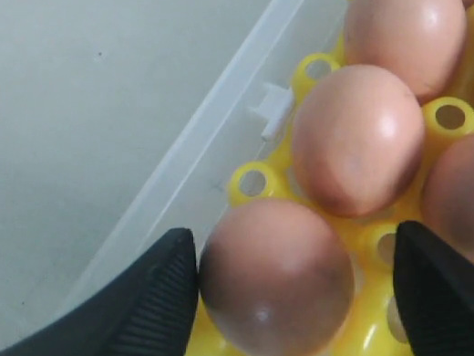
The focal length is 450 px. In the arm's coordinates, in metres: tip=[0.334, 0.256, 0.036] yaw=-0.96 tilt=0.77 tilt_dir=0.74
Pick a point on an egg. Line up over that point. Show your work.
Egg: at (276, 277)
Going straight down, the gripper lands at: (294, 259)
Offset right in the picture ≈ -0.003 m
Offset up in the picture ≈ -0.005 m
Picture right, in the arm's axes = (cos(yaw), sin(yaw)) = (cos(-0.96), sin(-0.96)) = (0.574, -0.819)
Picture up, in the arm's axes = (-sin(yaw), cos(yaw)) = (0.819, 0.574)
Move = offset right × picture right + offset up × picture up = -0.003 × (0.574, -0.819) + (-0.005) × (0.819, 0.574) = (-0.006, 0.000) m
Target = tip + move = (0.334, 0.256) + (-0.006, 0.000) = (0.328, 0.256) m
Length of the move = √((-0.006)² + 0.000²) = 0.006 m
Lined up already (within 0.02 m)? 0.006 < 0.02, so yes
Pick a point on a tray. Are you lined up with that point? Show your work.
Tray: at (249, 183)
Going straight down, the gripper lands at: (294, 259)
Offset right in the picture ≈ -0.017 m
Offset up in the picture ≈ 0.029 m
Picture right, in the arm's axes = (cos(yaw), sin(yaw)) = (cos(-0.96), sin(-0.96)) = (0.574, -0.819)
Picture up, in the arm's axes = (-sin(yaw), cos(yaw)) = (0.819, 0.574)
Move = offset right × picture right + offset up × picture up = -0.017 × (0.574, -0.819) + 0.029 × (0.819, 0.574) = (0.014, 0.031) m
Target = tip + move = (0.334, 0.256) + (0.014, 0.031) = (0.348, 0.287) m
Length of the move = √(0.014² + 0.031²) = 0.034 m
Lined up (within 0.02 m)? 0.034 ≥ 0.02, so no
